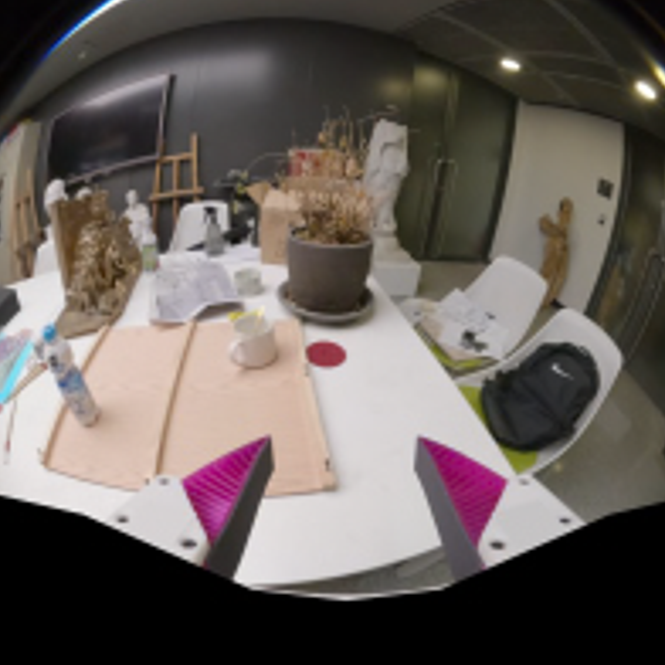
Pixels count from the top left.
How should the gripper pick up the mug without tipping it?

Grip it gently by the sides or handle and keep it upright, in case there is something inside.

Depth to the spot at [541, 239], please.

292.2cm

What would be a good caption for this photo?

A robot gripper reaches over a cluttered white table in a room with statues and an easel.

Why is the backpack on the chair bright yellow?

The backpack on the chair isn't yellow; it is black.

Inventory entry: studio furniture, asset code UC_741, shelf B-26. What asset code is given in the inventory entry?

UC_741

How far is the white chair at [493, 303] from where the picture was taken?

136.2cm

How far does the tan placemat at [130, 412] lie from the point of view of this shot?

44.9cm

